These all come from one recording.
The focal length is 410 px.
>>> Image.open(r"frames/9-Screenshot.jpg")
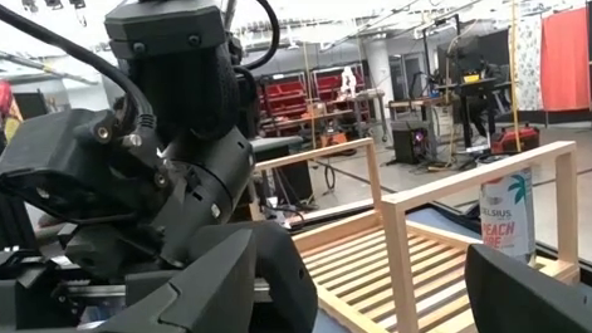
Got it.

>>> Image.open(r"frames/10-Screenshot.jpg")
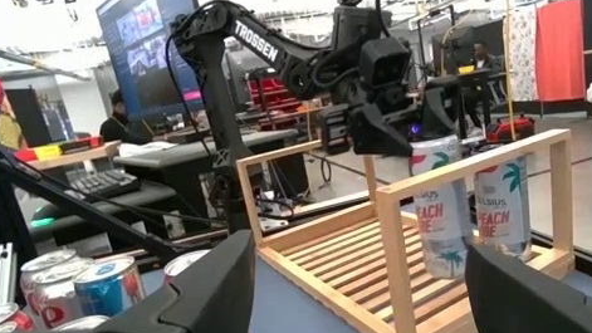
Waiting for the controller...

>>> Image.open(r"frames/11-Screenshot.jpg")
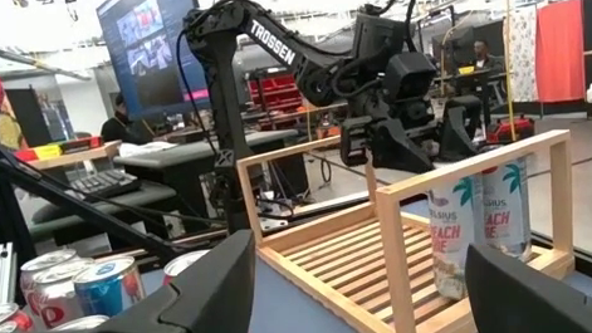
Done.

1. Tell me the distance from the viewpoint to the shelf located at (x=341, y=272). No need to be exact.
2 feet
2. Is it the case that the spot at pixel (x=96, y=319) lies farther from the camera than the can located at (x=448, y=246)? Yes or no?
No
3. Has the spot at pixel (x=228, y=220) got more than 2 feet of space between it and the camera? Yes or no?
Yes
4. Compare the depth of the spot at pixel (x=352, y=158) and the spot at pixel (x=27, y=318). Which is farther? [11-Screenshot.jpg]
The spot at pixel (x=352, y=158)
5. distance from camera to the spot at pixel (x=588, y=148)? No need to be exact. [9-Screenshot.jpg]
15 feet
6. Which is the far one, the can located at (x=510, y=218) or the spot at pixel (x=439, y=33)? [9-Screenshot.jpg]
The spot at pixel (x=439, y=33)
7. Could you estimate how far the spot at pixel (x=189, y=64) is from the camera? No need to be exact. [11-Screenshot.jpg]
4 feet
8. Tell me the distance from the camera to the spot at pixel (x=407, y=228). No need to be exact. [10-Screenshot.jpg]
2 feet
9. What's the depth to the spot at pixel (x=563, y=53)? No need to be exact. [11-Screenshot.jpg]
17 feet
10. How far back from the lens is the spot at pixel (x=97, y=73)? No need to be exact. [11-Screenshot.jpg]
16 feet
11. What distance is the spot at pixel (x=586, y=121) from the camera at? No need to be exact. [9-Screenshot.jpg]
17 feet
